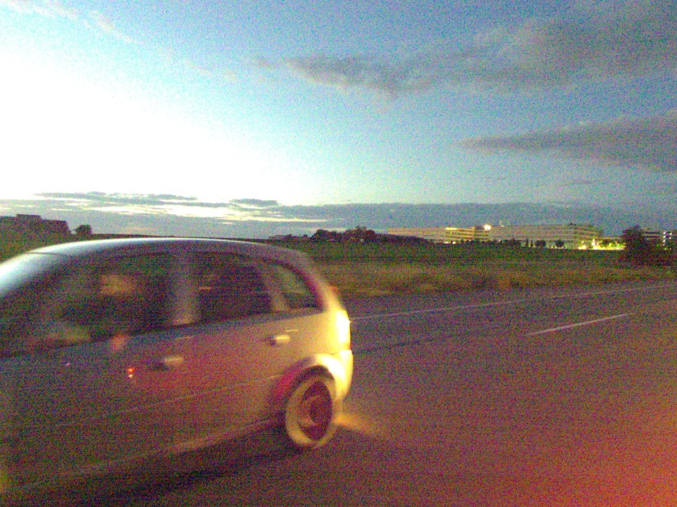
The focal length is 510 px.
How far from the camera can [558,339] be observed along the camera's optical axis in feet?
32.5

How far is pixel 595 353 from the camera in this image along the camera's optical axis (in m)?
8.58

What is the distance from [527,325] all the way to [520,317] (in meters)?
1.58

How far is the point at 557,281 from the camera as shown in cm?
3136

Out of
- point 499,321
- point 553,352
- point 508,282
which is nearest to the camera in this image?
point 553,352

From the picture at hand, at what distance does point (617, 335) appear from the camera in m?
10.6

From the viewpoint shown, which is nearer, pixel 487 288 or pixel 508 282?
pixel 487 288

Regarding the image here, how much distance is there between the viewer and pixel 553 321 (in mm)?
12881

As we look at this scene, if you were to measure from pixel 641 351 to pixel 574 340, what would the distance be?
1.08 metres

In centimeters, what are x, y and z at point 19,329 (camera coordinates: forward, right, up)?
(287, -191, -44)

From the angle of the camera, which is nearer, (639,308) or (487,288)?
(639,308)

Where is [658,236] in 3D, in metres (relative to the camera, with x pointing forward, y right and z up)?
(63.01, 36.39, 1.91)

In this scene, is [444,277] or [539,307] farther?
[444,277]

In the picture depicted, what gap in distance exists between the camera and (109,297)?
115 inches

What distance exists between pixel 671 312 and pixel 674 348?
6970 mm

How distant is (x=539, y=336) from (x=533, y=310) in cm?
563

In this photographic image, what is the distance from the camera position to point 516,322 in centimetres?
1235

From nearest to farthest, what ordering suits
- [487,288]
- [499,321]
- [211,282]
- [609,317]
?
[211,282] → [499,321] → [609,317] → [487,288]

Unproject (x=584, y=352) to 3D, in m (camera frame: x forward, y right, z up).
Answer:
(8.68, 3.92, -1.54)

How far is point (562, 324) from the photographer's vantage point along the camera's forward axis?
40.2 feet

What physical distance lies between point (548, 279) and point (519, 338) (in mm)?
23291

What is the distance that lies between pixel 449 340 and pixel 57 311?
7.39 m

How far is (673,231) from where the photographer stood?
233 ft
